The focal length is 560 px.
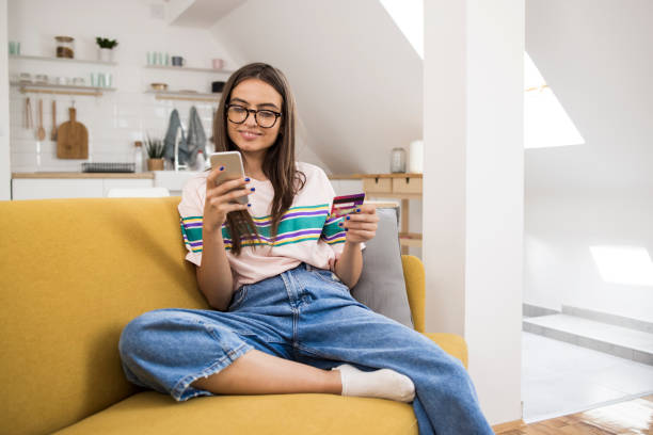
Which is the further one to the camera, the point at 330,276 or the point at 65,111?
the point at 65,111

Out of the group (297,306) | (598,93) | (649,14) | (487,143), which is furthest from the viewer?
(598,93)

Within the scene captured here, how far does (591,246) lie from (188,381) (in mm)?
3026

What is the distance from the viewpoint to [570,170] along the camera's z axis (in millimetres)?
3367

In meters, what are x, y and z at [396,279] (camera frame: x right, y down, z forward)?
(0.21, 0.19, 1.73)

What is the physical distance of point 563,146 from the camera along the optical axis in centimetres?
323

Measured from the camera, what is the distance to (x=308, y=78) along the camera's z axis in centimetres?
479

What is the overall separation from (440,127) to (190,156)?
12.4ft

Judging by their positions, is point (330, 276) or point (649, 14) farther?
point (649, 14)

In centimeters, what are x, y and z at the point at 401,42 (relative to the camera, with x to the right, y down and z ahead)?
(49, -113, 363)

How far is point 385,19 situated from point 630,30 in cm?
154

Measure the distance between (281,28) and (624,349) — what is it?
3.32m

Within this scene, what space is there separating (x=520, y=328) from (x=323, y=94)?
3.22m

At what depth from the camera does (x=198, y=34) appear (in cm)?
544

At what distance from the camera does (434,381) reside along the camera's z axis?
1.19 metres

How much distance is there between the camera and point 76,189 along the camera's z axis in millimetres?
4273

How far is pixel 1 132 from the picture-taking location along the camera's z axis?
13.4ft

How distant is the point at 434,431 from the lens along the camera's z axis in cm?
119

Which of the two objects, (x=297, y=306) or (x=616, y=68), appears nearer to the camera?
(x=297, y=306)

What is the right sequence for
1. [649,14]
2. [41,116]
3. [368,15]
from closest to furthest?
[649,14] → [368,15] → [41,116]

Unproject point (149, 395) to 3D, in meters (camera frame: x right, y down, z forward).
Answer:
(-0.38, 0.38, 1.21)

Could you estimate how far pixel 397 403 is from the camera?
1.21m

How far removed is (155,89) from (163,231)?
403 centimetres
